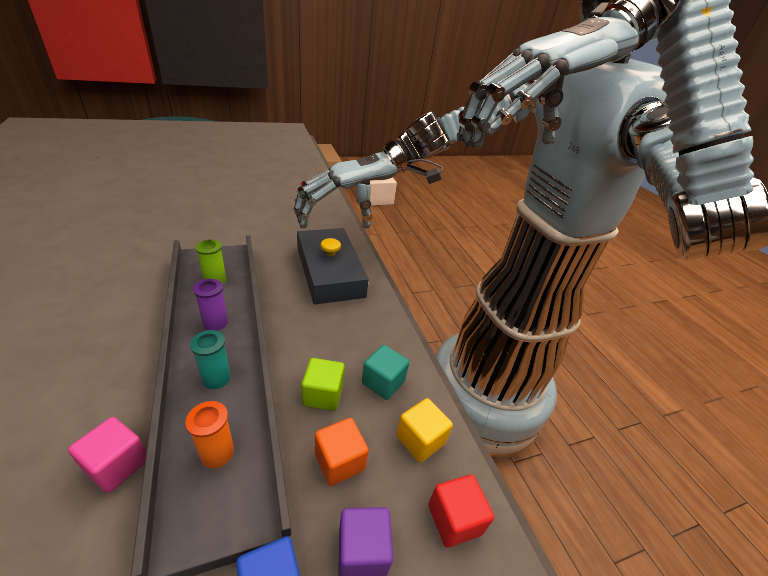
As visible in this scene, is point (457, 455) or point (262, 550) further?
point (457, 455)

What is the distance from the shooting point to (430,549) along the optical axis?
45.4cm

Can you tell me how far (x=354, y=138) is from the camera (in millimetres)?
3536

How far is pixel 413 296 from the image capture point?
6.958ft

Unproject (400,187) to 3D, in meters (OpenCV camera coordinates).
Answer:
(0.138, -0.839, 3.223)

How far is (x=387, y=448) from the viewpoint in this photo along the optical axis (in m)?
0.546

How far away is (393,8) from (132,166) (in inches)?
107.09

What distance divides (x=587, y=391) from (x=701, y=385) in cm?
61.4

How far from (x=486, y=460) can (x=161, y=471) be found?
1.482 ft

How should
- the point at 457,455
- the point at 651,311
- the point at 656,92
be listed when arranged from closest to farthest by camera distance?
1. the point at 457,455
2. the point at 656,92
3. the point at 651,311

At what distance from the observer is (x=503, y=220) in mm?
2968

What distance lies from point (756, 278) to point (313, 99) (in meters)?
3.582

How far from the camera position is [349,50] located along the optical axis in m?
3.079

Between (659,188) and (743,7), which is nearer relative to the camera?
(659,188)

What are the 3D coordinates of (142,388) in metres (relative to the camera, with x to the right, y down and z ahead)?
(-0.360, 0.150, 0.575)

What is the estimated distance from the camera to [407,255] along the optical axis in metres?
2.432

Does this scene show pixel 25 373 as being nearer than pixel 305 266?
Yes

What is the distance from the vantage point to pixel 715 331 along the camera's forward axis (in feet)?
7.183

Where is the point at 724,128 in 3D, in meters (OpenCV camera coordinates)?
(0.383, -0.179, 0.434)

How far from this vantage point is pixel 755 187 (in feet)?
1.482

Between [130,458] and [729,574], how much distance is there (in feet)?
5.697

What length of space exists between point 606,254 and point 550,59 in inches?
106.08

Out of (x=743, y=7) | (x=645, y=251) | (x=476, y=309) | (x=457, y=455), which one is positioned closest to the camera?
(x=457, y=455)
